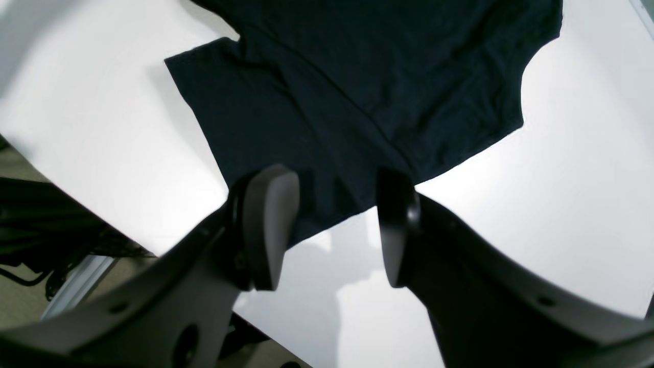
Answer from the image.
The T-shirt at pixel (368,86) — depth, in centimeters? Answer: Approximately 26.1 centimeters.
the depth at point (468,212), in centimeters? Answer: Approximately 27.8 centimeters.
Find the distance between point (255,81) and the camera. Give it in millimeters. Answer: Approximately 236 millimeters.
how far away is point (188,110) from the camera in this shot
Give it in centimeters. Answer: Approximately 22.3 centimeters.
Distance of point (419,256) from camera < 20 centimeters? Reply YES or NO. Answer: YES.
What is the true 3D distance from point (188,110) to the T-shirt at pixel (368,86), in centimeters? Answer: Approximately 15.7 centimeters.
